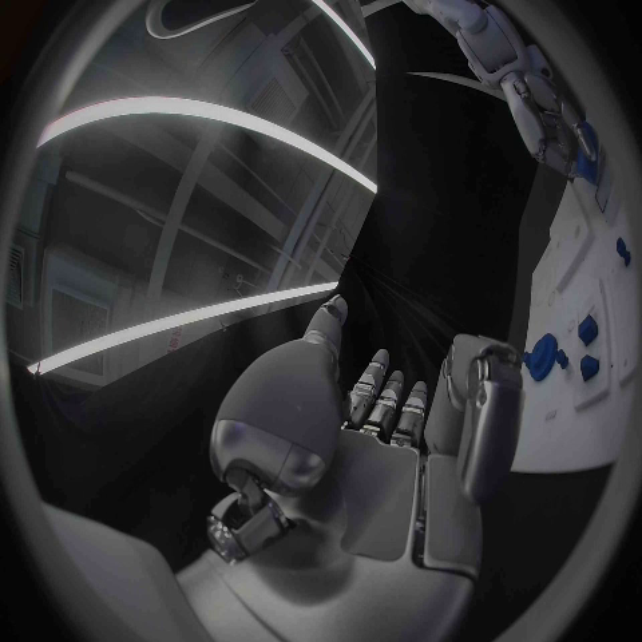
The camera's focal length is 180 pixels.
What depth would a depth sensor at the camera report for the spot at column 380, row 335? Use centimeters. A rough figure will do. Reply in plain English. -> Estimated at 115 cm.
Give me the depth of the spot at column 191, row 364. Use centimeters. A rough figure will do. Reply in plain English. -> I'd say 72 cm.
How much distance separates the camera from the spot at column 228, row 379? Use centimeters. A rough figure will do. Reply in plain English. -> The camera is 71 cm from the spot at column 228, row 379.
